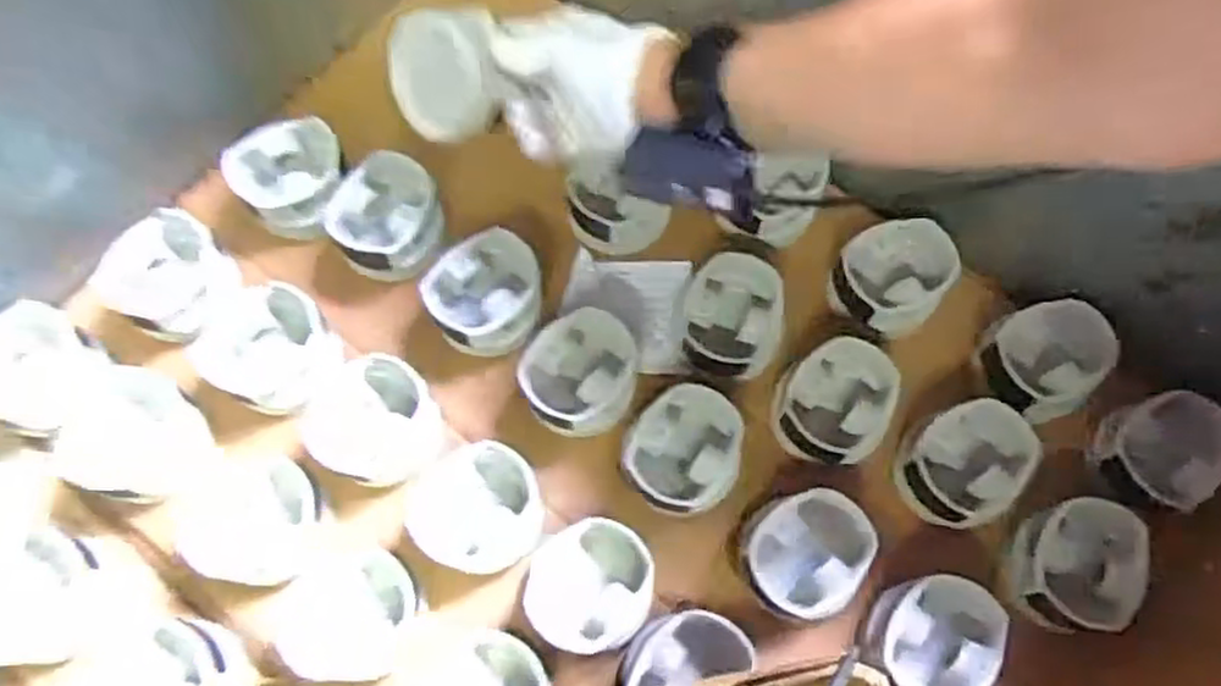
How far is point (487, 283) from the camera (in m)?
0.579
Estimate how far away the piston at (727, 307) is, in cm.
59.8
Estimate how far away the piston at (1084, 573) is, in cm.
53.7
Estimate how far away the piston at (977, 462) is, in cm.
56.2
